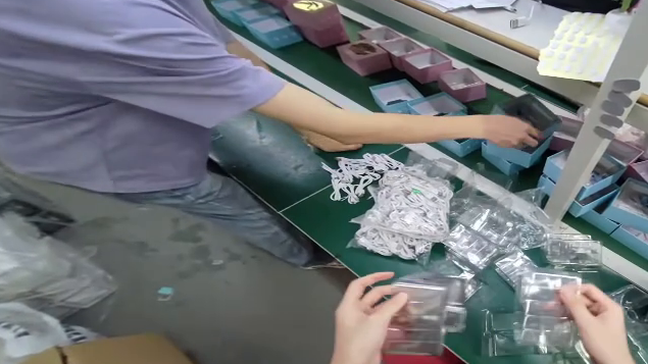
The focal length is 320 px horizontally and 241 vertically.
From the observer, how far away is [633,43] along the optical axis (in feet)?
0.825

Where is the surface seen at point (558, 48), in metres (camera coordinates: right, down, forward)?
(0.300, -0.261, 0.400)

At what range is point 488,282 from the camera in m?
0.614

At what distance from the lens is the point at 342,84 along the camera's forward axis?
155.9cm

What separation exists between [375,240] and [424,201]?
0.162m

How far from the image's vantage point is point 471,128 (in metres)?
0.603

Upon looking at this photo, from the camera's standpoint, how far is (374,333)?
1.085 feet

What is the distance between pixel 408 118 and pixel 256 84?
0.217 metres

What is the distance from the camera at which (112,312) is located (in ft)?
6.873

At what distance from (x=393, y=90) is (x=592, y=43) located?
80.2 centimetres

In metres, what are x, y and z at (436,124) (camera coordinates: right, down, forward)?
(0.188, -0.148, 0.611)

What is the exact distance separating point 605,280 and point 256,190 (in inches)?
38.82

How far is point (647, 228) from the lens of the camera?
1.566ft

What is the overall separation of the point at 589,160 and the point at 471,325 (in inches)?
17.78

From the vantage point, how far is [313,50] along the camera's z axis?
5.290 feet

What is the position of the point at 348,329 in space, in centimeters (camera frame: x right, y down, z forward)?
(1.4, 19.9, 34.3)

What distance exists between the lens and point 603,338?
8.52 inches
